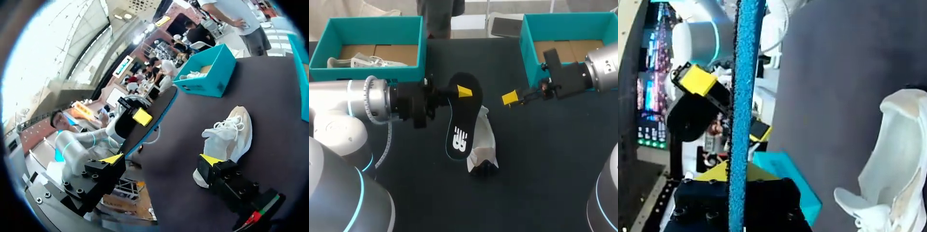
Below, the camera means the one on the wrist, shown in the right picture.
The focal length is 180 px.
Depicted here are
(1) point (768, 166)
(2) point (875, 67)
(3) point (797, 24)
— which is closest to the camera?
(2) point (875, 67)

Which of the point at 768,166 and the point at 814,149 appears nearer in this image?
the point at 814,149

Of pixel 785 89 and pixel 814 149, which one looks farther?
pixel 785 89

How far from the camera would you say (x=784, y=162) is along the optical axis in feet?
2.32

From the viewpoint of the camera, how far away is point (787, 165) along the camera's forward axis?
0.69 m

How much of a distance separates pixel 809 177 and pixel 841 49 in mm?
397

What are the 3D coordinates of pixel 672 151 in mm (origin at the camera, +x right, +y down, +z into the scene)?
(-3796, 1505, 6326)

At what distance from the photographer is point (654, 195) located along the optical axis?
19.051ft

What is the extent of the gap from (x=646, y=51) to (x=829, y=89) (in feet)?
20.99

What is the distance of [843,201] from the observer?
18.4cm

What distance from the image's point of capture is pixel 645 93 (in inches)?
202.73

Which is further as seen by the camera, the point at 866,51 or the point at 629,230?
the point at 629,230

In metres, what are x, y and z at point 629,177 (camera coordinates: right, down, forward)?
(-4.888, 2.463, 4.875)

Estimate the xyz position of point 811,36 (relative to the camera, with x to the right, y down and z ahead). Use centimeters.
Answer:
(15.6, -29.0, 63.2)

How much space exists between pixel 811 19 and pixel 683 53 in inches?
19.58

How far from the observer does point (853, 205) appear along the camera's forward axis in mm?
171

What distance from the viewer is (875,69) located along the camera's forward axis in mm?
339

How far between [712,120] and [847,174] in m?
0.33

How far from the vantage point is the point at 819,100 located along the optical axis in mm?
572

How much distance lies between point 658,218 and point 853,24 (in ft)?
24.27

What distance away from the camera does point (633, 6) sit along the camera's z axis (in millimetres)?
3768

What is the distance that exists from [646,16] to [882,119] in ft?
22.76

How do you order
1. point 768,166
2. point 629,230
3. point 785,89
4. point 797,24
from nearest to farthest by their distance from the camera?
point 768,166
point 797,24
point 785,89
point 629,230
